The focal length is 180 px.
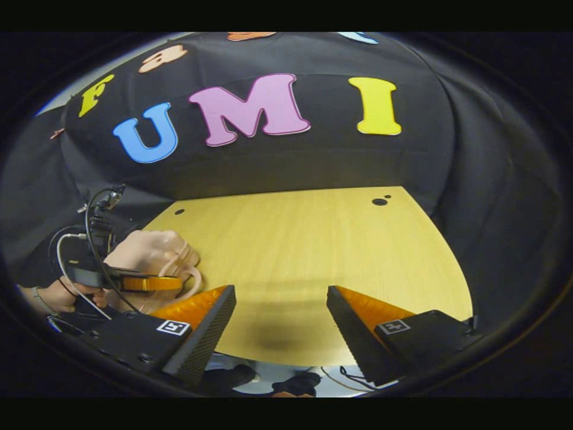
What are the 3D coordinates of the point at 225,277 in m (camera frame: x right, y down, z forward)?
(-0.149, 0.172, 0.400)

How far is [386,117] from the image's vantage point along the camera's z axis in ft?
1.523

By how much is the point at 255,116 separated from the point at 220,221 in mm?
450

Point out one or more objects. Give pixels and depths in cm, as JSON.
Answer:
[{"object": "table", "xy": [311, 239], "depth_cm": 48.2}, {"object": "suitcase", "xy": [150, 250], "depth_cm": 29.9}]

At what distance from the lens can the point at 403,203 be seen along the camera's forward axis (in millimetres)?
572

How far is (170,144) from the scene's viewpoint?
1.898ft

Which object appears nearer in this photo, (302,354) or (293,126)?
(302,354)

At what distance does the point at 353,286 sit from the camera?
1.083 feet

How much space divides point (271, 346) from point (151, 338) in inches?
11.05

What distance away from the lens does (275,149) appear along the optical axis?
62.3 centimetres

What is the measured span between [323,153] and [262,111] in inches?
11.04

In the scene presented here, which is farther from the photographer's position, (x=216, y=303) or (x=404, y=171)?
(x=404, y=171)

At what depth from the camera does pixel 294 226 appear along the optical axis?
0.541 meters

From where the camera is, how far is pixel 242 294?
13.82 inches

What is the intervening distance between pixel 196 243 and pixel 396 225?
64.2 cm

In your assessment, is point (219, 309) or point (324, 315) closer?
point (219, 309)

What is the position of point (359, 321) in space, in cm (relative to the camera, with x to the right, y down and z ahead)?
(4.5, 7.0, 8.2)

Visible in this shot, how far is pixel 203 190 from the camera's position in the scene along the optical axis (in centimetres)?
78.0
